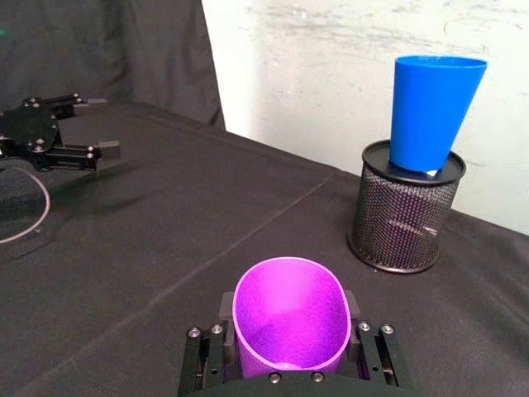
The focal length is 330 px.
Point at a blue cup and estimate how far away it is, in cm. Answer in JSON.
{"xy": [434, 90], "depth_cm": 22.1}
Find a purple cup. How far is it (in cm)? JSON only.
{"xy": [291, 308], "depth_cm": 17.2}
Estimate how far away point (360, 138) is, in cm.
73.6
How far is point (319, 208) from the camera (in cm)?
39.2
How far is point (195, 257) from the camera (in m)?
0.322
